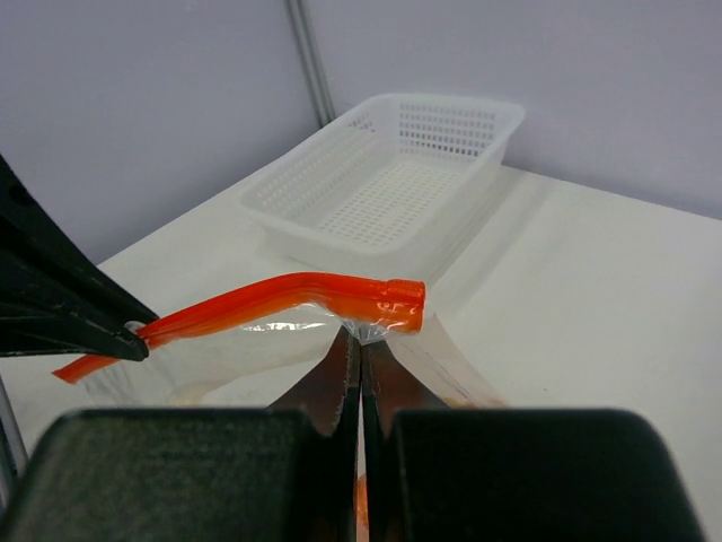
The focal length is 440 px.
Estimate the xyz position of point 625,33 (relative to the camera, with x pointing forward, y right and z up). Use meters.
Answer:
(0.473, 0.282, 0.263)

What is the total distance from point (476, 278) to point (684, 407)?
23.1 centimetres

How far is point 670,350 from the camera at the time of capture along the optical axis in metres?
0.400

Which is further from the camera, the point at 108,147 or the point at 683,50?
the point at 108,147

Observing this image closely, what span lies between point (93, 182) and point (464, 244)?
1.900 feet

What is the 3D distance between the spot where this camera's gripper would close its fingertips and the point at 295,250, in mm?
430

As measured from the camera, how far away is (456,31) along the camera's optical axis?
0.614 meters

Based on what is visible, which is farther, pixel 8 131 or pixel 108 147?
pixel 108 147

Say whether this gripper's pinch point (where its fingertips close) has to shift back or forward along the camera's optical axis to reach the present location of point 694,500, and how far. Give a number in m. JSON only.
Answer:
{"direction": "forward", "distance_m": 0.162}

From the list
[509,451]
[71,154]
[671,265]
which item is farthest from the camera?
[71,154]

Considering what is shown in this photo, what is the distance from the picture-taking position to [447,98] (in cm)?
65.1

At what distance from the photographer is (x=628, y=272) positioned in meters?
0.478

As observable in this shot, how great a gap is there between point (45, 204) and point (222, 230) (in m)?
0.261

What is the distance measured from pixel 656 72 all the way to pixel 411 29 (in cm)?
34.7

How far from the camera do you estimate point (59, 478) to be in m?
0.030

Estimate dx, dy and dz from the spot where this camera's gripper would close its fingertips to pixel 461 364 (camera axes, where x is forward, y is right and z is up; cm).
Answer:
(28.3, 9.6, -6.7)

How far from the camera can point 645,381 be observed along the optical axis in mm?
384

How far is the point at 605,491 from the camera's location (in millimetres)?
30

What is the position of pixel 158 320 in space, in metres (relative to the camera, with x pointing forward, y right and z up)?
(0.204, -0.096, -0.021)

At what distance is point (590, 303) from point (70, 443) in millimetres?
497

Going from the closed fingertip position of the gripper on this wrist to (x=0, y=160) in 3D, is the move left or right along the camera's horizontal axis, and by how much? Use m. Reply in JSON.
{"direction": "left", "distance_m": 0.147}

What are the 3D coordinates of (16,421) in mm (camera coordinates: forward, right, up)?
(488, -390, -163)

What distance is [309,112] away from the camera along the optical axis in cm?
92.0

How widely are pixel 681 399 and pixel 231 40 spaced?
31.81 inches

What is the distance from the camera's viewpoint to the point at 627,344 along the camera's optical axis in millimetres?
413

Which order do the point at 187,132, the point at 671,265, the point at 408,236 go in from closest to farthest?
1. the point at 408,236
2. the point at 671,265
3. the point at 187,132
